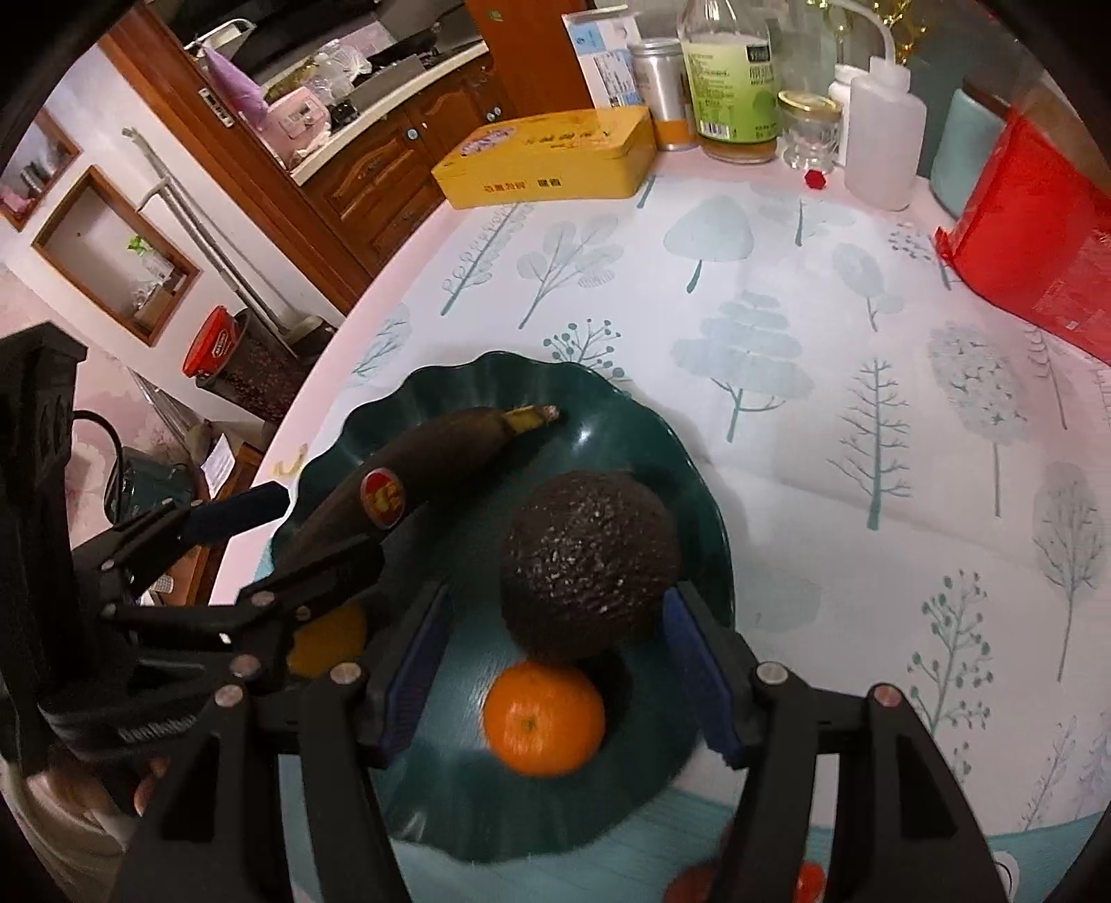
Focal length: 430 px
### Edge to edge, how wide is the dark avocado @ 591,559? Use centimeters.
5.7 cm

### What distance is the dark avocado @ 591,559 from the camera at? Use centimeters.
12.2 cm

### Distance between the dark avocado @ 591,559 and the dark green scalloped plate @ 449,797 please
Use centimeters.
13.4 cm

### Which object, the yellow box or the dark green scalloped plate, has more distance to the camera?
the yellow box

